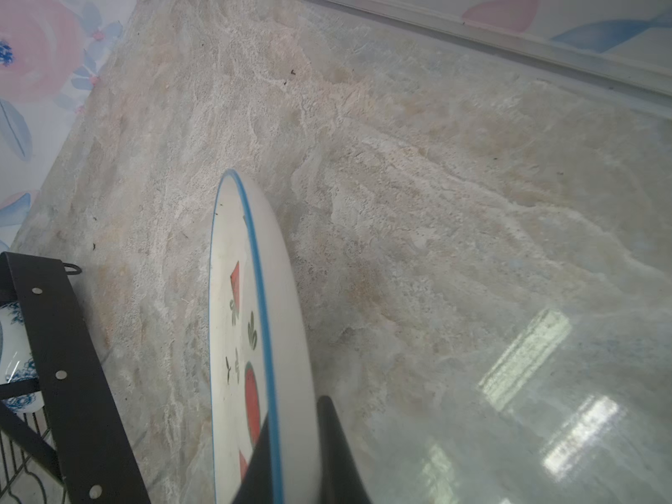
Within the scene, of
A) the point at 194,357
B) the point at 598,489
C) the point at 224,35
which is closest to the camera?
the point at 598,489

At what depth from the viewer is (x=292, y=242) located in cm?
22.5

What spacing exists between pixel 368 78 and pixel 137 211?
0.892ft

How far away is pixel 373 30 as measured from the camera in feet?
0.770

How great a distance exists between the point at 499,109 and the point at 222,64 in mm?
261

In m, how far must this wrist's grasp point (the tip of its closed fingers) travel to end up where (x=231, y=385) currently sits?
0.128

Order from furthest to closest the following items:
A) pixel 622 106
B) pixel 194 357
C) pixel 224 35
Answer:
pixel 224 35, pixel 194 357, pixel 622 106

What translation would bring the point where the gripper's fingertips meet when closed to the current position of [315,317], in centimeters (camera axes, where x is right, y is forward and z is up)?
(-0.3, 11.5, 0.5)

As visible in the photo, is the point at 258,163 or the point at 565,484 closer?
the point at 565,484

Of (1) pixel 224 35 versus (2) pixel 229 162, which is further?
(1) pixel 224 35

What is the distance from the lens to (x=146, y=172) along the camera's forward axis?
0.299m

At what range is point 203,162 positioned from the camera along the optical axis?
10.72 inches

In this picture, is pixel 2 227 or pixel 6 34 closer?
pixel 6 34

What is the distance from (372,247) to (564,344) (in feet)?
0.372

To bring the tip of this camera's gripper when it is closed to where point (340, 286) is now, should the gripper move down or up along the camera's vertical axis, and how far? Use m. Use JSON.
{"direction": "up", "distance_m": 0.027}

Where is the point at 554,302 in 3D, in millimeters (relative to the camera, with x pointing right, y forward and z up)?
(117, 171, -26)

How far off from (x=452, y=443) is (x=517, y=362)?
0.057m

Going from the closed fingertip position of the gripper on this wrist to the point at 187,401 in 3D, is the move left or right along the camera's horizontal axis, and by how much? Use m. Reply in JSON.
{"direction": "left", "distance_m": 0.117}

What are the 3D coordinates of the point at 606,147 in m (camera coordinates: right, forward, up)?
(0.145, 0.176, 0.053)

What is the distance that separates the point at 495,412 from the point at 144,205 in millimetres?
352

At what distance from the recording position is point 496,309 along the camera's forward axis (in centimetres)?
17.8

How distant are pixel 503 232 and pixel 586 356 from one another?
0.071 meters

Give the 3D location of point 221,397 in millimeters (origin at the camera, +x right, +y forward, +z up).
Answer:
(-88, 206, -104)

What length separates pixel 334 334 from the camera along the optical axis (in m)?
0.202

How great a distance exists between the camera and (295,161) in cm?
23.7

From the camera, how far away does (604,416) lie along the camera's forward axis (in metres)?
0.159

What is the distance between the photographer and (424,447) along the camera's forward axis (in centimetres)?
17.7
